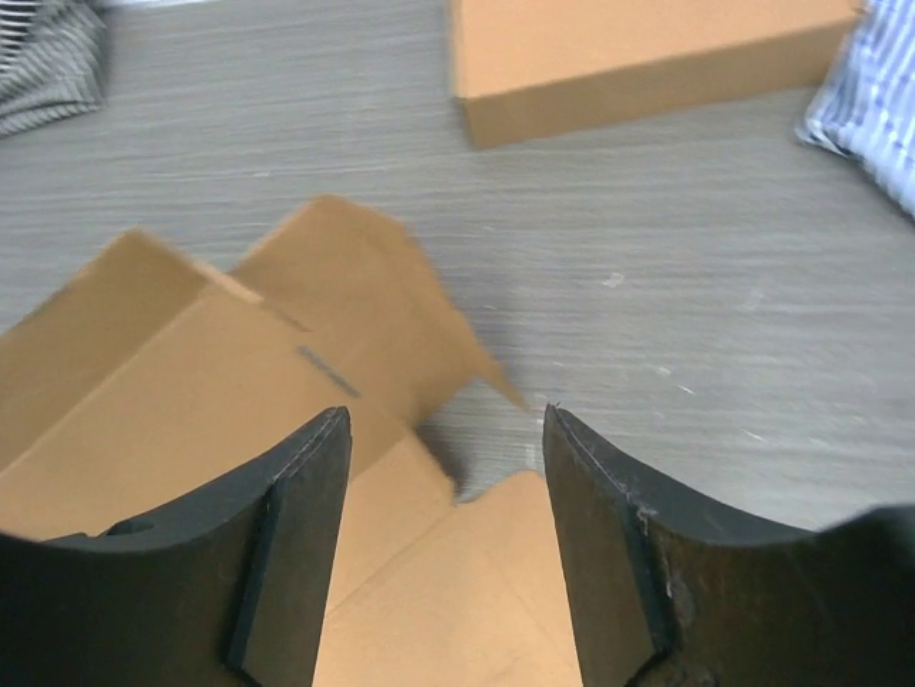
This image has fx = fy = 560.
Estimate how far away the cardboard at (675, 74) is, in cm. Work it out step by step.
Physical size ≈ 26.1 cm
Edges: (452, 74), (824, 74)
Size in the image = 824 − 452 = 372 px
Depth = focal length × physical size / size in the image = 560 × 26.1 / 372 = 39.3 cm
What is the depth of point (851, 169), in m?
0.38
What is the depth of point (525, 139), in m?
0.44
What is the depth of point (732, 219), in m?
0.39
